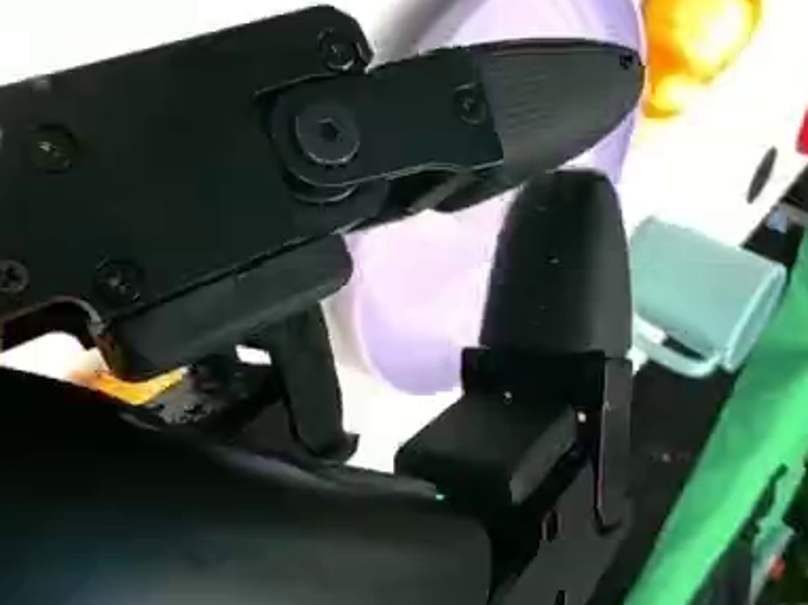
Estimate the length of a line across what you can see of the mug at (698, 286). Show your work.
Actual span ≈ 9.1 cm
Endpoints: (668, 366), (716, 242)
Span in the image = √((716 - 668)² + (366 - 242)²) = 133 px
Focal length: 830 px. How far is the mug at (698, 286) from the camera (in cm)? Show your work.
Depth = focal length · actual span / span in the image = 830 · 9.1 / 133 = 56.8 cm
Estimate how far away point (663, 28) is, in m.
0.412
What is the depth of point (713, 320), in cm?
53.4
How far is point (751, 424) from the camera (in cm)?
104.6
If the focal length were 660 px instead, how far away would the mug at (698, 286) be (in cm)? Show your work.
Depth = focal length · actual span / span in the image = 660 · 9.1 / 133 = 45.2 cm
